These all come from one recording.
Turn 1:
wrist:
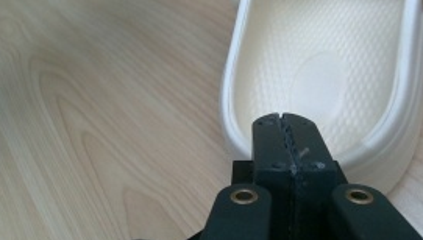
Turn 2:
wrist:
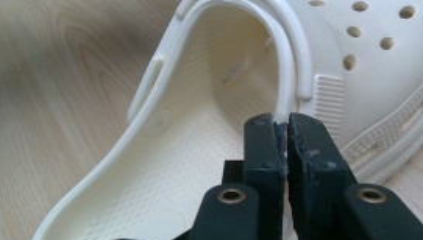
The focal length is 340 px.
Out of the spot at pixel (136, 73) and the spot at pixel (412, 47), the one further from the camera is the spot at pixel (136, 73).
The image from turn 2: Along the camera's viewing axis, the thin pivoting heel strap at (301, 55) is 108 millimeters out.
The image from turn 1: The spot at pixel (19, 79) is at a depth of 295 millimeters.
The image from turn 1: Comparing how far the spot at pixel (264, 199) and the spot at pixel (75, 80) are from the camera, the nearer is the spot at pixel (264, 199).
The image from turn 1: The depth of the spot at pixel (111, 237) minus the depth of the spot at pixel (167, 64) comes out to -59 millimeters.
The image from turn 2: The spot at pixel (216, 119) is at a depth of 190 millimeters.
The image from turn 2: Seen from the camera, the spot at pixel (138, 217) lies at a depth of 182 millimeters.
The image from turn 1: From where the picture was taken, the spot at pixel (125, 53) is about 265 millimeters away.
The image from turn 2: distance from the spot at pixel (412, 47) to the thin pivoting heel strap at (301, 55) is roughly 72 millimeters
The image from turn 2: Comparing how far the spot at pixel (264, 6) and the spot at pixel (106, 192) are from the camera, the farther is the spot at pixel (106, 192).
